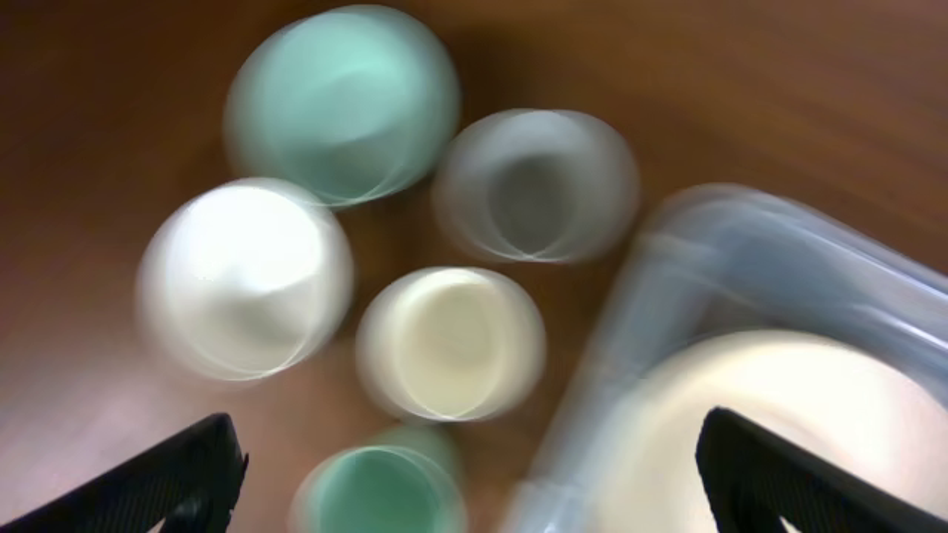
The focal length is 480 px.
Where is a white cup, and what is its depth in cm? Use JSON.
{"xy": [452, 345], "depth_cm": 32.6}
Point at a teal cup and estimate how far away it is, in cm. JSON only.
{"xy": [379, 489], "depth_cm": 30.9}
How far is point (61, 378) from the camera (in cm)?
35.2
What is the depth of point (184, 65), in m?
0.356
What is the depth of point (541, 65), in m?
0.331
